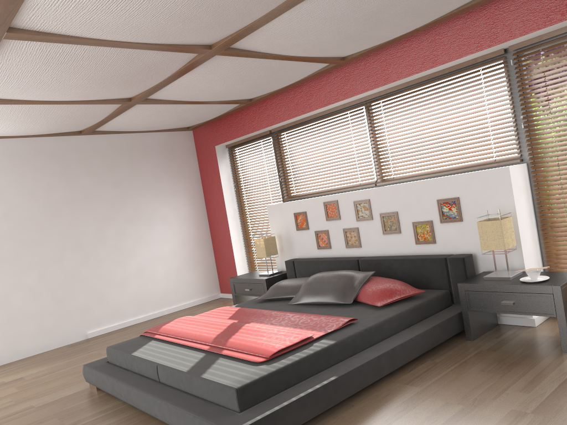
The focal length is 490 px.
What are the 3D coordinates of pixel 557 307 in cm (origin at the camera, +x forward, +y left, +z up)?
(307, -171, -60)

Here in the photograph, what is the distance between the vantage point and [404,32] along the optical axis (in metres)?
3.82

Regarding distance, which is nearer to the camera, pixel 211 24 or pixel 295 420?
pixel 295 420

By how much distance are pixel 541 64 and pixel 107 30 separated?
301 cm

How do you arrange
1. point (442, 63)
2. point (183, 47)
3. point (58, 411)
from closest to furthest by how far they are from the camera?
1. point (183, 47)
2. point (58, 411)
3. point (442, 63)

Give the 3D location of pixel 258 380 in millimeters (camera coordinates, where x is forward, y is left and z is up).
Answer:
(2643, 133, -905)

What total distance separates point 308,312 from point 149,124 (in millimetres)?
2931

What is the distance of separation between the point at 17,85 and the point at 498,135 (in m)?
3.65

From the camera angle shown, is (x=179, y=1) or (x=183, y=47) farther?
(x=183, y=47)

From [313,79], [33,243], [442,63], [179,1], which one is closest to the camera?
[179,1]

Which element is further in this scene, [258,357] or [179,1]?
[258,357]

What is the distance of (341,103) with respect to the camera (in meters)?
4.97

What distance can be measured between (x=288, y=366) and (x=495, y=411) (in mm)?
1092

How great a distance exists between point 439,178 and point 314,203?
1.50 metres

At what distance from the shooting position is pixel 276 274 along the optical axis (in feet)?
18.1

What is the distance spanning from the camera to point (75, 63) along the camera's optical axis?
10.5 ft

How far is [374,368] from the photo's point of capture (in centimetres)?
298

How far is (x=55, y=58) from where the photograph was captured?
10.1 feet

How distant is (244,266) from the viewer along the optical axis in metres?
6.75

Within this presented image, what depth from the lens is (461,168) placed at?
4.22 meters

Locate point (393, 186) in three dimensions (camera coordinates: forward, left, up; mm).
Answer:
(4408, -987, 236)

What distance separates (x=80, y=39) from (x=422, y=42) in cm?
268

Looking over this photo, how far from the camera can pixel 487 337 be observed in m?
3.56
